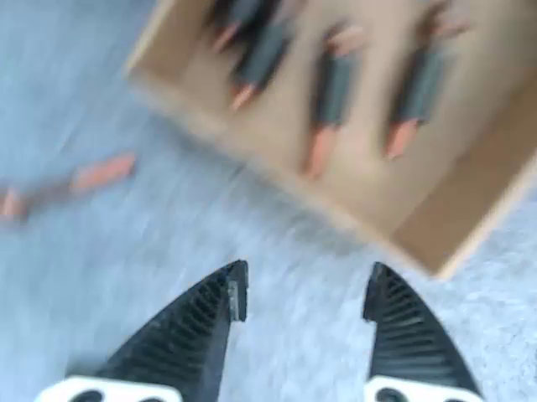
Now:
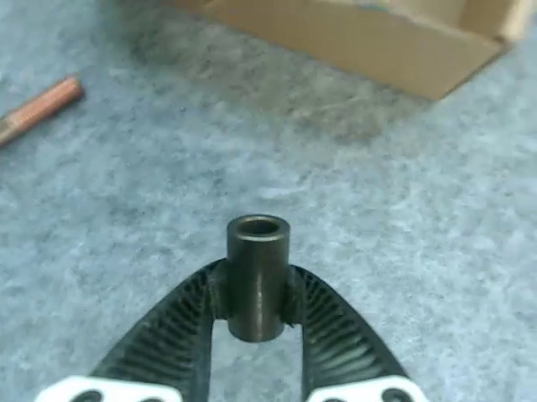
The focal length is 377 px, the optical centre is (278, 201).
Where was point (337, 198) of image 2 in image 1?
[311, 285]
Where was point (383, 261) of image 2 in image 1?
[328, 332]
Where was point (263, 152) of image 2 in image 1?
[269, 240]
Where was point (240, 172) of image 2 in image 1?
[248, 250]
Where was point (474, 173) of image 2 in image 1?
hidden
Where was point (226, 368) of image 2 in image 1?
hidden
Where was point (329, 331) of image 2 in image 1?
on the gripper
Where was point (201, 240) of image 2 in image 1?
hidden
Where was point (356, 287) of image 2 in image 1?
[305, 342]
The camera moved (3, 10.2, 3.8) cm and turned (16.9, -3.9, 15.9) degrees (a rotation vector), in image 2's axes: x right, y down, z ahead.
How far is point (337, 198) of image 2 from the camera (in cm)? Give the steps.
Match in image 1: (311, 285)
Lens distortion: small
Corrected for the turn = (311, 285) rotated by (-16.9, 3.9, -15.9) degrees = (384, 396)
Disparity in y = 396 - 198 = 198 px
Pixels from centre = 396 - 201 = 195 px
Depth = (focal length * move down - pixels from centre * move ahead) / disparity = (377 * 10.2 - 195 * 3.8) / 198 = (3845.4 - 741) / 198 = 3104.4 / 198 = 15.7 cm
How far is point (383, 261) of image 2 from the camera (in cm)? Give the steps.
Match in image 1: (328, 332)
Lens distortion: small
Corrected for the turn = (328, 332) rotated by (-16.9, 3.9, -15.9) degrees = (422, 450)
Disparity in y = 450 - 261 = 189 px
Pixels from centre = 450 - 201 = 249 px
Depth = (focal length * move down - pixels from centre * move ahead) / disparity = (377 * 10.2 - 249 * 3.8) / 189 = (3845.4 - 946.2) / 189 = 2899.2 / 189 = 15.3 cm
